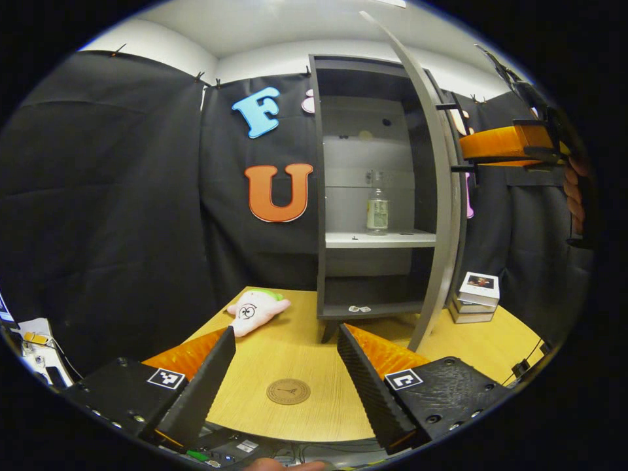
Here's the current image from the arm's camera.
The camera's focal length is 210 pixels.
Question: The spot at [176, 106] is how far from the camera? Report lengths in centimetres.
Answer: approx. 58.9 cm

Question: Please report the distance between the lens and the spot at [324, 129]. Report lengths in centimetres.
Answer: approx. 67.1 cm

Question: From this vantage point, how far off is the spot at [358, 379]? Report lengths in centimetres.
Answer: approx. 9.3 cm

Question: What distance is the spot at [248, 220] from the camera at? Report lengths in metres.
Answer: approx. 0.916 m

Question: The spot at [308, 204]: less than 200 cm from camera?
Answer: yes

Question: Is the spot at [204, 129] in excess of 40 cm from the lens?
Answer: yes

